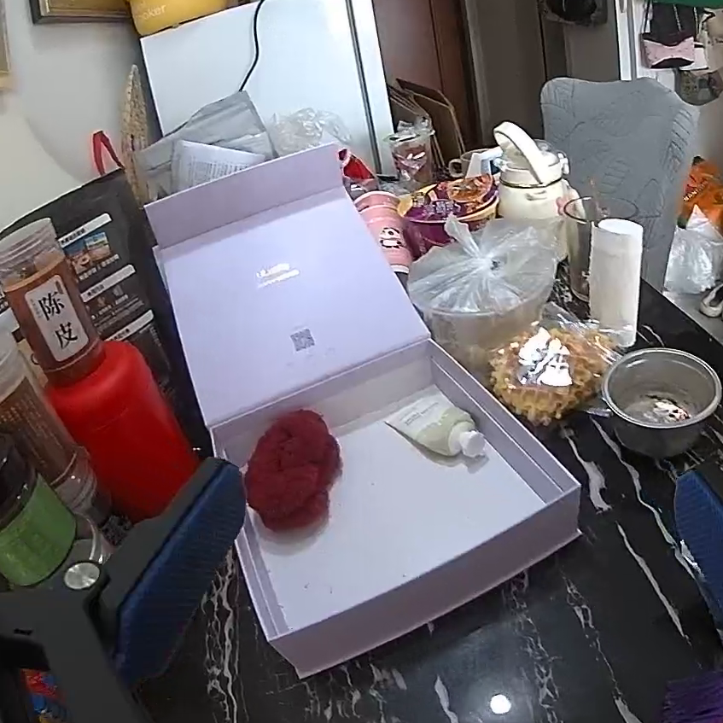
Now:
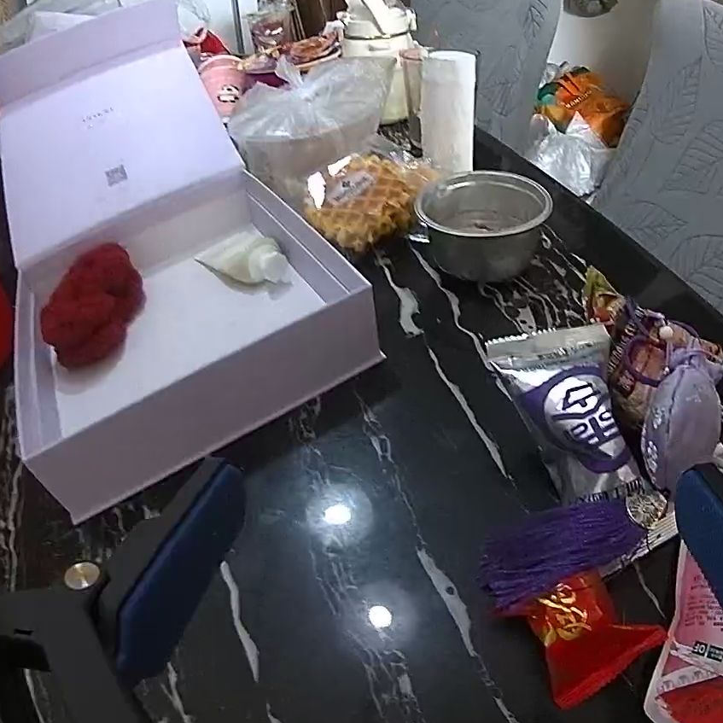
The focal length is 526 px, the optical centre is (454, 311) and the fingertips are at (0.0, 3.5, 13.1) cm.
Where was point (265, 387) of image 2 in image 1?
[486, 571]
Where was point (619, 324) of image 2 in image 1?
out of view
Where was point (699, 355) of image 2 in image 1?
out of view
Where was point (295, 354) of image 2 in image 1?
[514, 545]
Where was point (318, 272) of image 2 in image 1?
[521, 458]
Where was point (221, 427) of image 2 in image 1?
[444, 602]
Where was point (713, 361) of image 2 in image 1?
out of view
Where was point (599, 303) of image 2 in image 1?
out of view
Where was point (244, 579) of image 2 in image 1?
out of view
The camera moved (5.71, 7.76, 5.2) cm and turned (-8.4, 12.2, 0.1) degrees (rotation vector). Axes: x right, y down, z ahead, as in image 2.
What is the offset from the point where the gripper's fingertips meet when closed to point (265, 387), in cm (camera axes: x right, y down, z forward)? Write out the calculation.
Same point in image 1: (486, 571)
Lens distortion: too large to triangulate
Estimated depth ≈ 27.5 cm
Right of the camera ≈ -10.5 cm
Down from the camera ≈ 4.2 cm
From the fingertips = (right, down, depth) − fingertips = (-10.5, 4.2, 27.5) − (0.0, 3.5, 13.1) = (-10.5, 0.7, 14.4) cm
Is that point where the fingertips would close? no
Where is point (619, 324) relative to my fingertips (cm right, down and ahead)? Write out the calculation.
Same point in image 1: out of view, so can't triangulate
Estimated depth ≈ 27.5 cm
Right of the camera ≈ 8.9 cm
Down from the camera ≈ 0.7 cm
From the fingertips = (right, down, depth) − fingertips = (8.9, 0.7, 27.5) − (0.0, 3.5, 13.1) = (8.9, -2.8, 14.4) cm
Is that point where the fingertips would close? no
